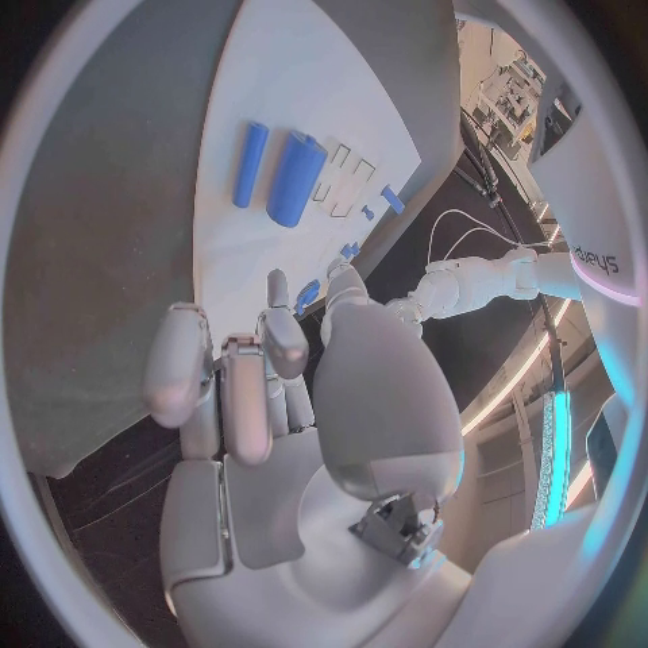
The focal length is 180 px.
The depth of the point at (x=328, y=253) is 13.0 in.
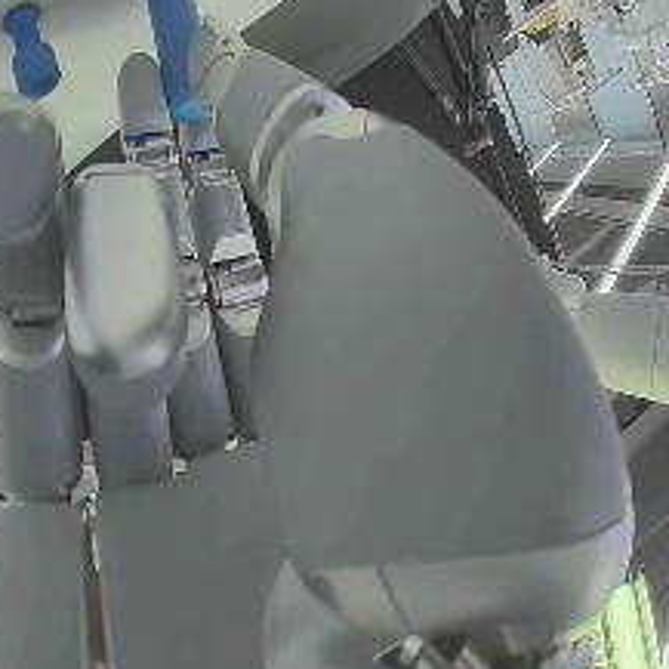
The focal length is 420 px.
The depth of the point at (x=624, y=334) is 15.6 in.
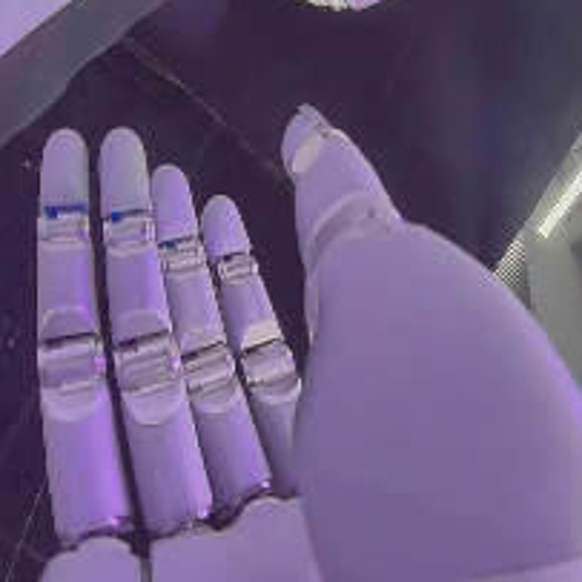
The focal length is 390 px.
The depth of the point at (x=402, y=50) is 33.9 in.
